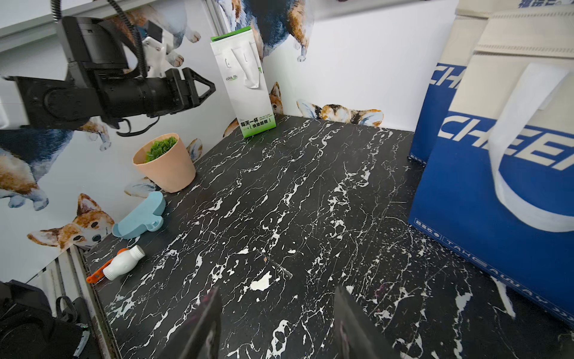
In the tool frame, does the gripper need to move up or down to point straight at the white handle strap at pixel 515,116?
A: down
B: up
B
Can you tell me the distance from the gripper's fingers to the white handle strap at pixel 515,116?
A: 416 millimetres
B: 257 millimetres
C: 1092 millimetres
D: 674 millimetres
B
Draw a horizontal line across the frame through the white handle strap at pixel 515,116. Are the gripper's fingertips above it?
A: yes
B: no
B
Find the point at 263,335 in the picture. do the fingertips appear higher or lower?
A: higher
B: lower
A
